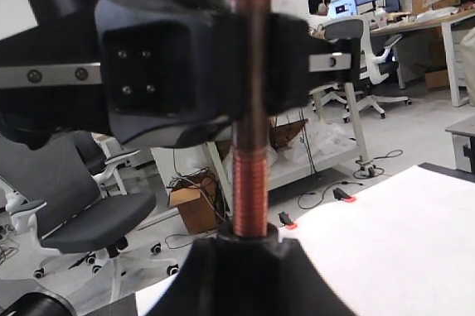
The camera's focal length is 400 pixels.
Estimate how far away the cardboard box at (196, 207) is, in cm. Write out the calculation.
Actual size ≈ 34.1 cm
Edge pixels: (189, 183), (204, 231)
Apparent size = √((204 - 189)² + (231 - 183)²) = 50 px
Depth = focal length · actual size / apparent size = 400 · 34.1 / 50 = 272.8 cm
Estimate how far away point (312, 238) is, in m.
0.691
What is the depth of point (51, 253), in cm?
215.3
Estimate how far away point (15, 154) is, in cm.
225.0
